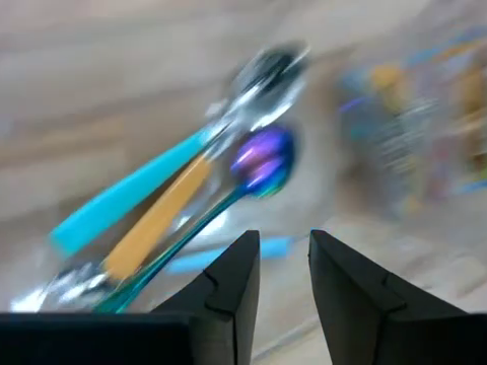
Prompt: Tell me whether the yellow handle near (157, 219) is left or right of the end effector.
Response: Left

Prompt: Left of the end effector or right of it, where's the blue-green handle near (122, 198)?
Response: Left

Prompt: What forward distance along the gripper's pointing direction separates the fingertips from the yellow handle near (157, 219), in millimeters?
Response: 94 millimeters

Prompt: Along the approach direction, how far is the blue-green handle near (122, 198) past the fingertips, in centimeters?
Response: 9.3 centimeters

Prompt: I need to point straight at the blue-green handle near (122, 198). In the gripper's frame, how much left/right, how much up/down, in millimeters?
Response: Left by 94 millimeters, down by 22 millimeters

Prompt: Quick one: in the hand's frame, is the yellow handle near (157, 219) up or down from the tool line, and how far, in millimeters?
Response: Down by 37 millimeters

